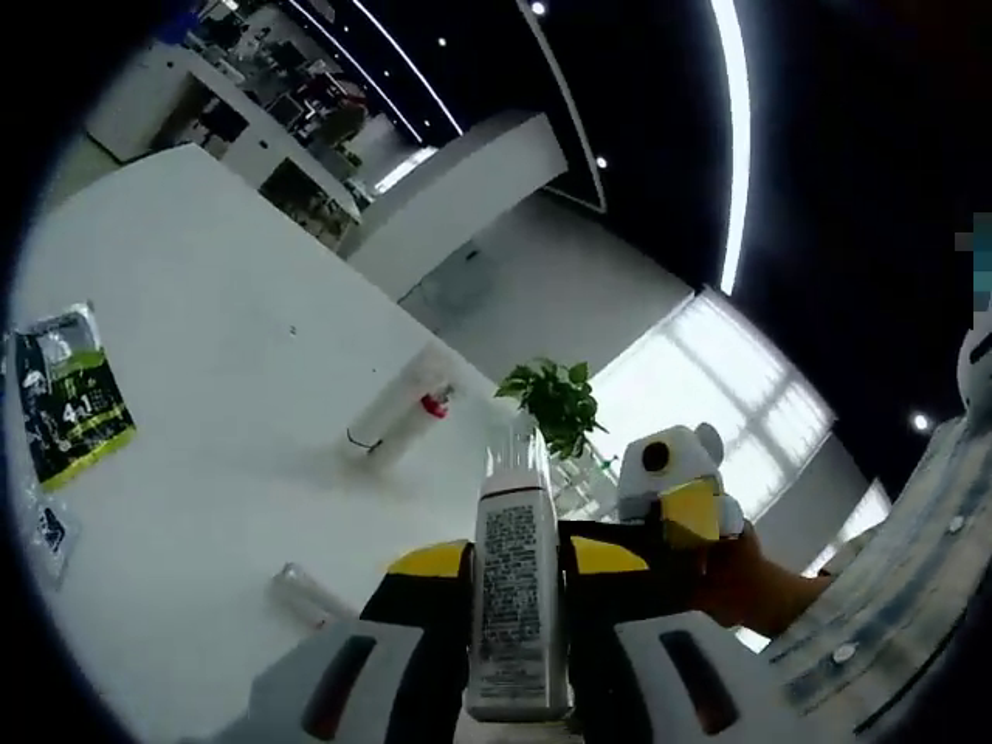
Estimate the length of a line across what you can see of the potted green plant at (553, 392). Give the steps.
Physical size ≈ 32.9 cm
Endpoints: (528, 364), (589, 432)
Size in the image = √((589 - 528)² + (432 - 364)²) = 91 px
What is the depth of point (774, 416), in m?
1.969
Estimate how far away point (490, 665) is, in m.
0.069
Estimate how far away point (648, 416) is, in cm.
238.3
